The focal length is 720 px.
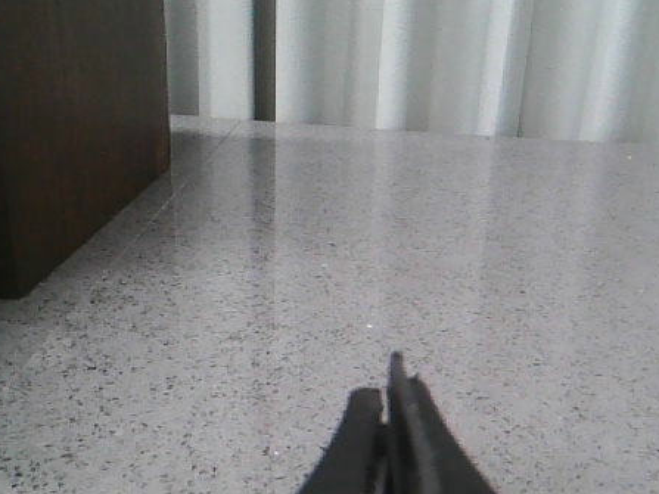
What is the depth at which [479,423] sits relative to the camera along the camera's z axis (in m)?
0.292

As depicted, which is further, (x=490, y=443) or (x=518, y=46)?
(x=518, y=46)

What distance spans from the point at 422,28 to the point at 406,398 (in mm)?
698

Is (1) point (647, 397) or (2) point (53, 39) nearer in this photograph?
(1) point (647, 397)

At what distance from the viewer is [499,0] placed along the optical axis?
730 mm

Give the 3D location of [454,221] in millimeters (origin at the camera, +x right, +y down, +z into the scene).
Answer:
(91, -18, 520)

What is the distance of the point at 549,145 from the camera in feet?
2.508

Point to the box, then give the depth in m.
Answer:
(61, 98), 0.401 m

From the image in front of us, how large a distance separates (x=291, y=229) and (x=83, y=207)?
0.129 meters

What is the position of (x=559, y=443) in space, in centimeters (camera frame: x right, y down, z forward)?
(9.0, 7.7, 28.2)

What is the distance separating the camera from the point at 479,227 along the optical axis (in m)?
0.509

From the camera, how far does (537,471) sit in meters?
0.266

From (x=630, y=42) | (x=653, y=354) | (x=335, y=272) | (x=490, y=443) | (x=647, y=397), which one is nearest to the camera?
(x=490, y=443)

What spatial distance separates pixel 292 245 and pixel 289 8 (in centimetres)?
38.0

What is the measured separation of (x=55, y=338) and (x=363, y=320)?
14.5 centimetres

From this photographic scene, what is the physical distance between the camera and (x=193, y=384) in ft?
1.029

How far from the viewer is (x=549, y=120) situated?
791mm

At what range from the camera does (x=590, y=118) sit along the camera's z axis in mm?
784
